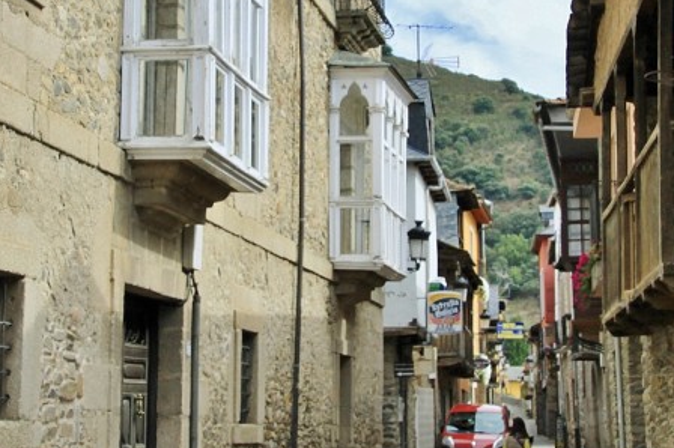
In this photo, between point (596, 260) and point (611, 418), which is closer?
point (596, 260)

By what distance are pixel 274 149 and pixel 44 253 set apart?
22.5 ft

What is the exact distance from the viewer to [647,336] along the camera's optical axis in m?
14.0

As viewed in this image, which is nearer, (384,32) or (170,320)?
(170,320)

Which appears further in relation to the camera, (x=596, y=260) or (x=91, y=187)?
(x=596, y=260)

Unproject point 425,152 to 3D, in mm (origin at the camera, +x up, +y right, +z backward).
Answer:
(1551, 1905, -32512)

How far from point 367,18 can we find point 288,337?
5.47m

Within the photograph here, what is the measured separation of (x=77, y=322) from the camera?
1120cm

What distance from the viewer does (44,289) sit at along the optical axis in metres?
10.6

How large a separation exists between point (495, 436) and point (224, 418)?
21.1m

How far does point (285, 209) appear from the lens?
17938mm

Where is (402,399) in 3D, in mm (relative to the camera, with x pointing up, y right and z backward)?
(-3363, 1258, -29162)

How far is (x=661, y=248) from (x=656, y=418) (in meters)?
4.02

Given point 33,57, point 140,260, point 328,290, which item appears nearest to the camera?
point 33,57

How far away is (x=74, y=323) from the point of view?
36.6 ft

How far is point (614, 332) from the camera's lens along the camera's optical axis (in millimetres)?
13789

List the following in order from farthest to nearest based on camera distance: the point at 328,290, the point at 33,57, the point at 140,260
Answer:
the point at 328,290 → the point at 140,260 → the point at 33,57

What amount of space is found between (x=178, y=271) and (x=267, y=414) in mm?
3645

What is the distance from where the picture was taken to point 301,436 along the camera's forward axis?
18.4 m

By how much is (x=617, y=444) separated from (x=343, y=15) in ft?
22.8

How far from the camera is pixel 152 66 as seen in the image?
1257 centimetres

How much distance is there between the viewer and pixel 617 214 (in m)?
13.0

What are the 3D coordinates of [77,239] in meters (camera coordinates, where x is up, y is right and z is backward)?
(-0.12, -1.94, -11.22)
